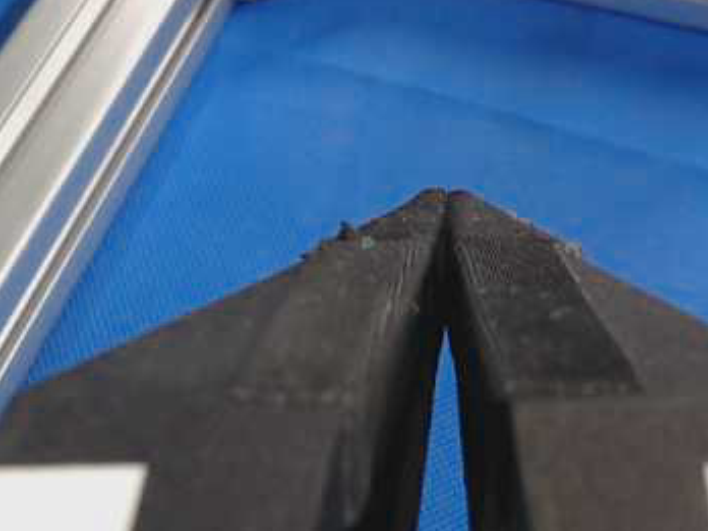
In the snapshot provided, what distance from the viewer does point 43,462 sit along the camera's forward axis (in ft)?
0.24

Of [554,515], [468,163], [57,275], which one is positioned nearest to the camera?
[554,515]

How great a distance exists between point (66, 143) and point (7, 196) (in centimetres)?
1.6

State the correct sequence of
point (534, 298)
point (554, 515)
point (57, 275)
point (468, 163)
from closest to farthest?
1. point (554, 515)
2. point (534, 298)
3. point (57, 275)
4. point (468, 163)

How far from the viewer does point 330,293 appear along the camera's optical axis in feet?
0.34

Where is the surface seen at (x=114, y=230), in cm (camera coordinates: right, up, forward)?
(-5.1, 0.7, 27.9)

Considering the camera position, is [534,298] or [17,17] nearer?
[534,298]

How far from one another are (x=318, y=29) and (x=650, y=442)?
254 millimetres

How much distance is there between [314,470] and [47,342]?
202 millimetres

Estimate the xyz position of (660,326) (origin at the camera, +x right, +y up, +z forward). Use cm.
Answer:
(2.2, -0.4, 9.1)

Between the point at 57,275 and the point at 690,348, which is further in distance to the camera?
the point at 57,275

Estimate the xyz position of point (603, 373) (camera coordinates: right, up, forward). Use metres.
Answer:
(0.016, -0.007, 0.081)

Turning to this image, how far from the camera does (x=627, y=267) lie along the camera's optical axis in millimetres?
272

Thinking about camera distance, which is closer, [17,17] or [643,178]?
[643,178]

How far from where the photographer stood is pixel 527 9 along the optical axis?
1.046ft

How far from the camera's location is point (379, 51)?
1.018 ft

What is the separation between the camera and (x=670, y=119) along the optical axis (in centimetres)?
29.6

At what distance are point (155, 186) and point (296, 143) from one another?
0.03 metres

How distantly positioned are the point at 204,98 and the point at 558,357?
22.7 centimetres

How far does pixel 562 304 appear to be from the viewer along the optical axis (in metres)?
0.10

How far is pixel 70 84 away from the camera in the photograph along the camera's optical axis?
27.8cm

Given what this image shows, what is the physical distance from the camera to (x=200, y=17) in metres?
0.31

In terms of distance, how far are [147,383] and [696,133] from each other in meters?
0.23
